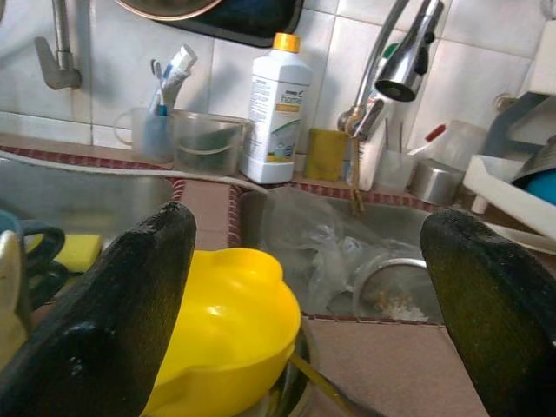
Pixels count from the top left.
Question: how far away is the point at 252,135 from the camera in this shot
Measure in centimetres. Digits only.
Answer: 56.6

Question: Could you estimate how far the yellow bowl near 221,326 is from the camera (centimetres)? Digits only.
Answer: 22.8

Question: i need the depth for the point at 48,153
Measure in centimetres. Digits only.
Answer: 54.4

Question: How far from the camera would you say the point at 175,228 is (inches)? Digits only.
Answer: 3.4

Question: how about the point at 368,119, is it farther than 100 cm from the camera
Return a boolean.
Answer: False

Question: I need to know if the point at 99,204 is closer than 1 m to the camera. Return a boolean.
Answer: True

